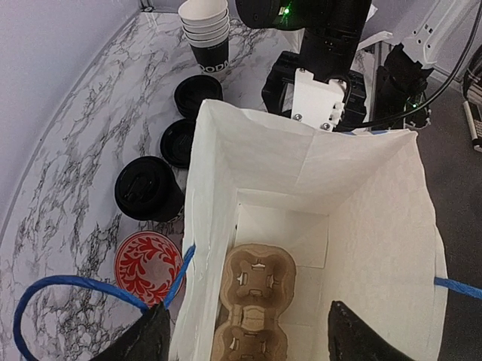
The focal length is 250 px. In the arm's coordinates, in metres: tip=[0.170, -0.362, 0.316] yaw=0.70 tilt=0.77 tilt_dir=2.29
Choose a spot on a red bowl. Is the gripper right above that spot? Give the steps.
Red bowl: at (147, 263)
Where the gripper would land: (253, 283)
Offset right in the image ≈ -0.170 m
Offset up in the image ≈ 0.028 m
Image right, in the arm's axes = (cos(yaw), sin(yaw)) = (cos(0.70), sin(0.70)) = (0.765, 0.644)
Image up, in the arm's axes = (-sin(yaw), cos(yaw)) = (-0.644, 0.765)
Move = offset right × image right + offset up × image up = -0.170 × (0.765, 0.644) + 0.028 × (-0.644, 0.765) = (-0.148, -0.088) m
New position = tip + move = (0.170, -0.362) + (-0.148, -0.088) = (0.022, -0.450) m
Distance to move = √((-0.148)² + (-0.088)²) = 0.172 m
Lined up (within 0.02 m)? 0.172 ≥ 0.02, so no
